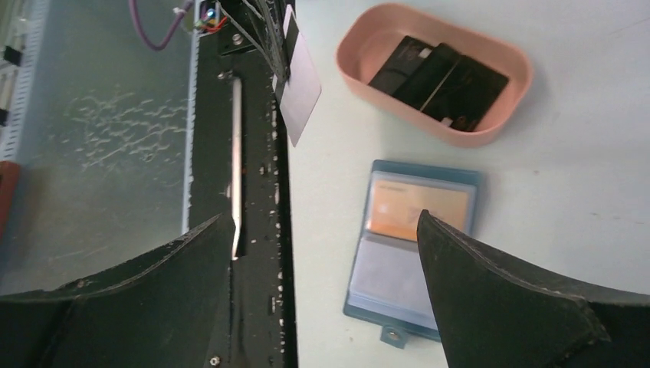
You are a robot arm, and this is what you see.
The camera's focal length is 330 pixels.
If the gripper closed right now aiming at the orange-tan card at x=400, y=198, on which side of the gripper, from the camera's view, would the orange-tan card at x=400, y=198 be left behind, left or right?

right

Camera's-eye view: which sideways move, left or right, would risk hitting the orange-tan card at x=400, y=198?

right

